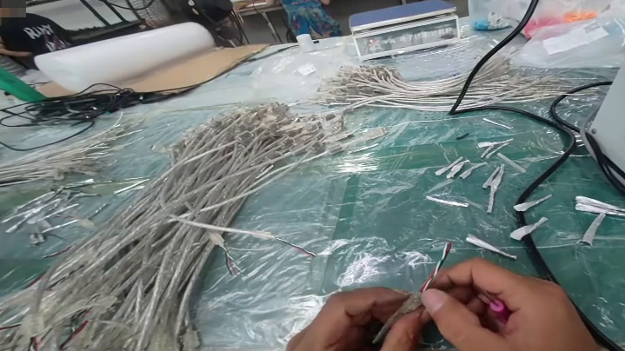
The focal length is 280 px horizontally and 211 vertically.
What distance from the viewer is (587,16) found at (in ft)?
1.59

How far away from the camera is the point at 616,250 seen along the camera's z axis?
16.7cm

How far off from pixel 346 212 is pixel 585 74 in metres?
0.54

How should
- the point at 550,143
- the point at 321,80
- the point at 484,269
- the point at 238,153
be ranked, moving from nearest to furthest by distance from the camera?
the point at 484,269 → the point at 550,143 → the point at 238,153 → the point at 321,80

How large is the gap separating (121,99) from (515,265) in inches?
42.04

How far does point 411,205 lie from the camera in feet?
0.94

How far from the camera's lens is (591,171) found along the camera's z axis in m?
0.24

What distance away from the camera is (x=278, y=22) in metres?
3.27

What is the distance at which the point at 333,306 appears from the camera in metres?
0.16

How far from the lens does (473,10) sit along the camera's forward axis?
66.9 cm

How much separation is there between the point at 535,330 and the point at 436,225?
0.488 feet

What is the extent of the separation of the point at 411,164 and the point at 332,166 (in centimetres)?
11.5

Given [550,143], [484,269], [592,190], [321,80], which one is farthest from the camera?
[321,80]

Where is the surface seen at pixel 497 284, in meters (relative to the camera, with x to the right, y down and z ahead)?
(0.105, 0.085, 0.135)

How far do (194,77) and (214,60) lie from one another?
0.558ft

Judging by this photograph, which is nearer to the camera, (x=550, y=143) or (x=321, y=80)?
(x=550, y=143)

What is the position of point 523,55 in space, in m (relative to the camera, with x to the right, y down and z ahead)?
(0.440, -0.341, 0.484)

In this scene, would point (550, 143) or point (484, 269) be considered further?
point (550, 143)

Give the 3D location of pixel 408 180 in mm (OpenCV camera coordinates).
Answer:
(118, 9, 323)

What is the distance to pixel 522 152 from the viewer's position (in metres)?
0.29

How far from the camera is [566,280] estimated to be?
0.17 meters

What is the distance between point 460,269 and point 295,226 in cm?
20.5
